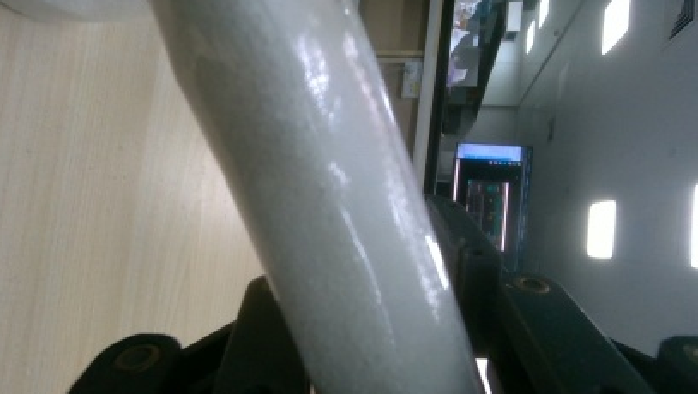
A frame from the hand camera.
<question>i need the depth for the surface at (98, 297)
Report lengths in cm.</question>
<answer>22.2 cm</answer>
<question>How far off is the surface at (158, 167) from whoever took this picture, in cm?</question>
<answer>26.0 cm</answer>
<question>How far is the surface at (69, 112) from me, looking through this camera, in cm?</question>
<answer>19.4 cm</answer>
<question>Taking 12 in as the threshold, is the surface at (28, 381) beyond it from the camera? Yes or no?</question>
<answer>no</answer>
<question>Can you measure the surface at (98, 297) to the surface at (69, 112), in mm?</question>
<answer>109 mm</answer>
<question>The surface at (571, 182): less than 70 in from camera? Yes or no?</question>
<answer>no</answer>
